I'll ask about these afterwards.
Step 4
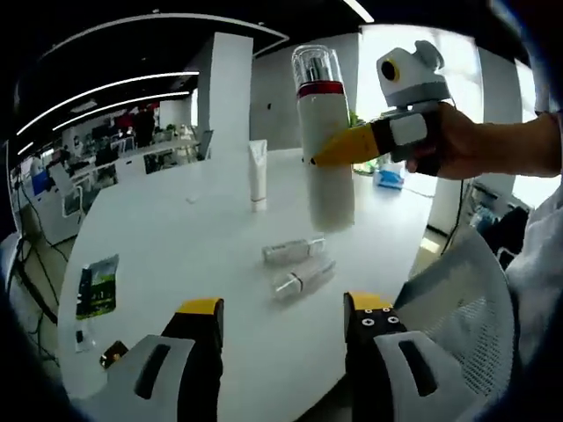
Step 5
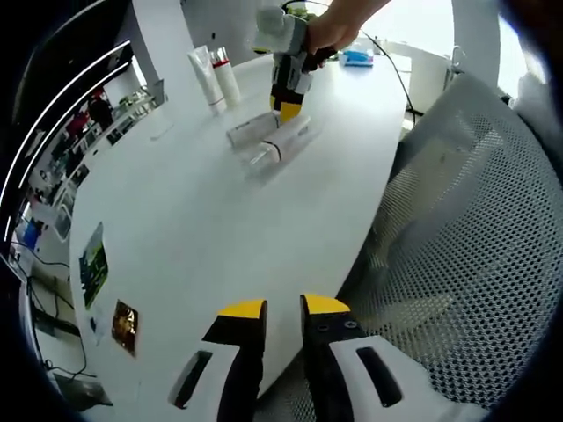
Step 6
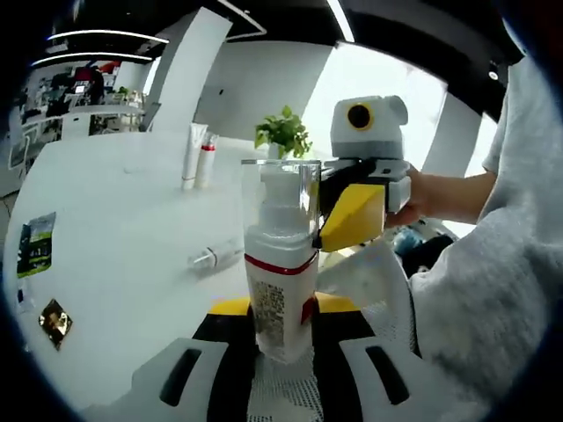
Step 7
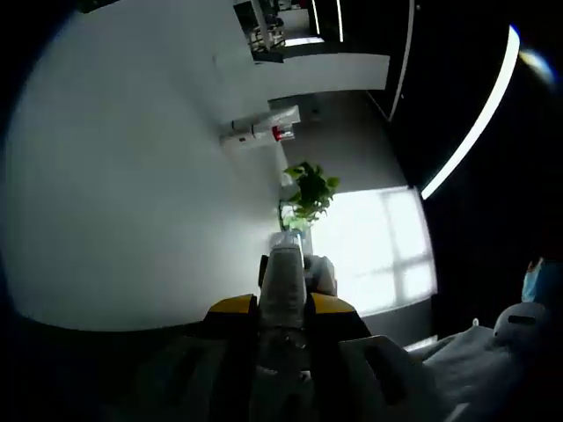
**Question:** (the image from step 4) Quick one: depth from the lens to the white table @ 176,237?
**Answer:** 37.1 cm

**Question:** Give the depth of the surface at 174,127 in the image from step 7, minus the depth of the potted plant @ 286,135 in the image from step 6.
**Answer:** -85.6 cm

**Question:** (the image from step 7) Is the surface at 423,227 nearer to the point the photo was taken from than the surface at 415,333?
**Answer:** No

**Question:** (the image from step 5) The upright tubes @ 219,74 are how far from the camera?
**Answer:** 33.2 cm

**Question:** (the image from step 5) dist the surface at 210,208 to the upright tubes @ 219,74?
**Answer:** 34.6 cm

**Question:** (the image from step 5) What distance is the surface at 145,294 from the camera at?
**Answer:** 15.5 cm

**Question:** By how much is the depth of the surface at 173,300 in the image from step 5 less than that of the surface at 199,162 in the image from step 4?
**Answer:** 89.7 cm

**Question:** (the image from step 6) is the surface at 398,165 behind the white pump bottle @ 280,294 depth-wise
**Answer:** Yes

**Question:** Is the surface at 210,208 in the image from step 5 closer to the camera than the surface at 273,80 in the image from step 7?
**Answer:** Yes

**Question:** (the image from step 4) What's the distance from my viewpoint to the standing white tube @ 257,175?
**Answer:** 45.5 cm

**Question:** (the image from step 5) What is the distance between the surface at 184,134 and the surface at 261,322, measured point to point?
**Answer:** 43.6 cm

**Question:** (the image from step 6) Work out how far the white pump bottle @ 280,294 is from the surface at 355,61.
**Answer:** 302.9 cm

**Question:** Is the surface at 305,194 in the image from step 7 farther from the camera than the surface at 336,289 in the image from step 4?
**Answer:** Yes

